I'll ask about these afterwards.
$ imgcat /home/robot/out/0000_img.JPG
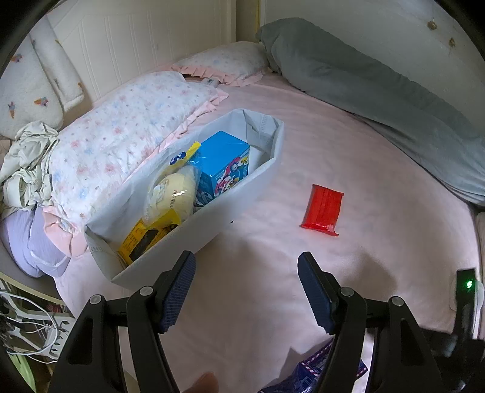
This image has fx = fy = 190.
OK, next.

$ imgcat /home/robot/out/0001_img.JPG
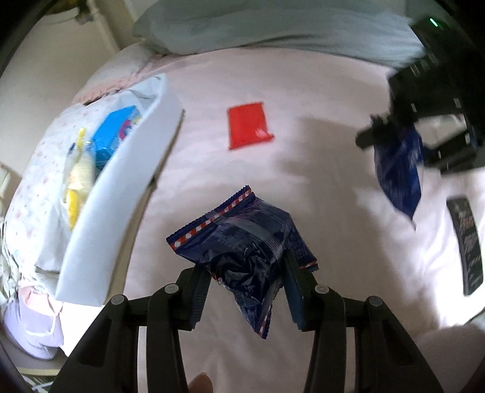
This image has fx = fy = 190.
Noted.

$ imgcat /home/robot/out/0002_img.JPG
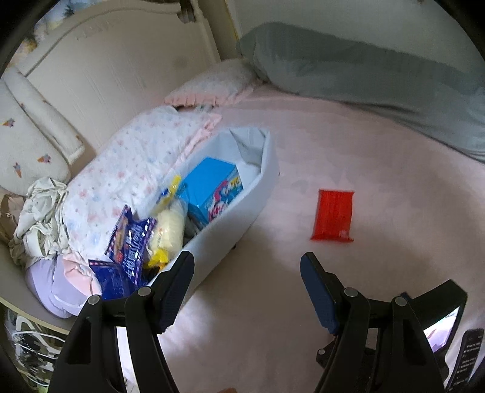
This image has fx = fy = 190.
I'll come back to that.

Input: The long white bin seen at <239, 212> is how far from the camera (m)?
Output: Roughly 0.223 meters
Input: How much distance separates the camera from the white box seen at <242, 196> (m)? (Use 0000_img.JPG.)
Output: Roughly 0.236 meters
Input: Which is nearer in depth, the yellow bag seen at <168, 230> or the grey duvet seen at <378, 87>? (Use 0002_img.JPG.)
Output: The yellow bag
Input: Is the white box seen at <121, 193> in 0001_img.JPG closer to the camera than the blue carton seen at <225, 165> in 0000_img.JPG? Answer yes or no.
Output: Yes
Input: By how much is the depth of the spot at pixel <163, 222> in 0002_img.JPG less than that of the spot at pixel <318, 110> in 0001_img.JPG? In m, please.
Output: 0.081 meters
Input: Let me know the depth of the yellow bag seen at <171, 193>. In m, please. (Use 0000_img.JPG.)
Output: Roughly 0.186 meters
